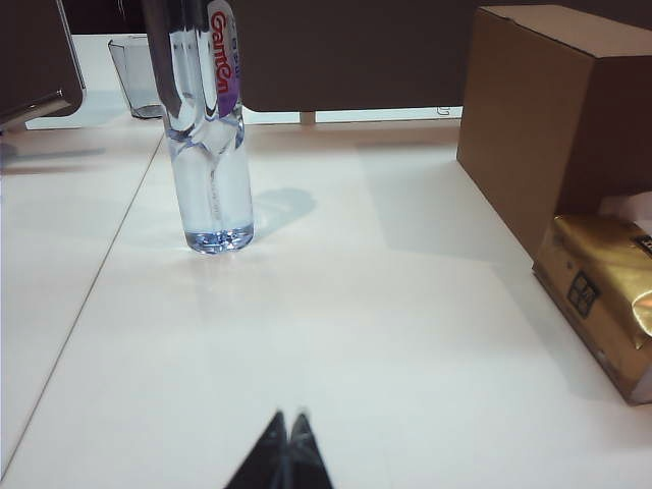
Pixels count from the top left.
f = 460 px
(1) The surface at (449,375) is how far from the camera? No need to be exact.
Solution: 0.30 meters.
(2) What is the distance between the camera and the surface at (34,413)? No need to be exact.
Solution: 0.27 meters.
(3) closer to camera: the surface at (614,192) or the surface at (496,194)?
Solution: The surface at (614,192).
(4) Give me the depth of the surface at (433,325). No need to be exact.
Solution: 0.34 meters.
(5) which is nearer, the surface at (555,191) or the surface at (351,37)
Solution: The surface at (555,191).
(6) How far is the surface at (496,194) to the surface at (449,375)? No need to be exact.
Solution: 0.24 meters.
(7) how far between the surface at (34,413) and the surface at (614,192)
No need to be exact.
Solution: 0.43 meters.
